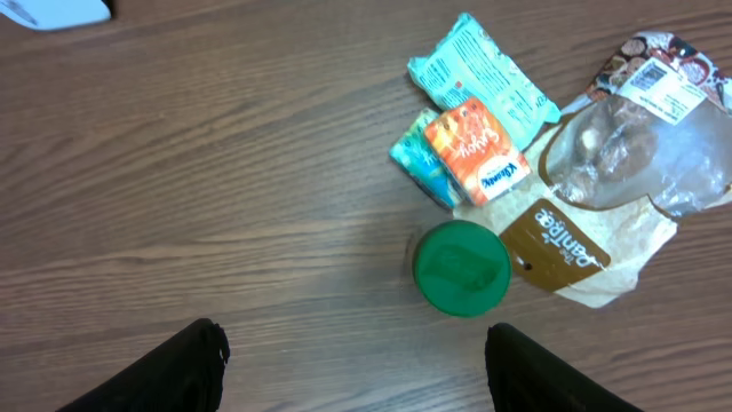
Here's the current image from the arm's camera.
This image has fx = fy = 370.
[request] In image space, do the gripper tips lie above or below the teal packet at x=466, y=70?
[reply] below
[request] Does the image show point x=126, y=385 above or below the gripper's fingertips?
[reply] below
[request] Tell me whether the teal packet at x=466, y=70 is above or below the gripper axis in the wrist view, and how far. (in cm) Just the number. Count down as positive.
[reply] -4.5
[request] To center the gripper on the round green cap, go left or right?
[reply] right
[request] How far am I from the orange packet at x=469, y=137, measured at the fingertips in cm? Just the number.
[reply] 22.3
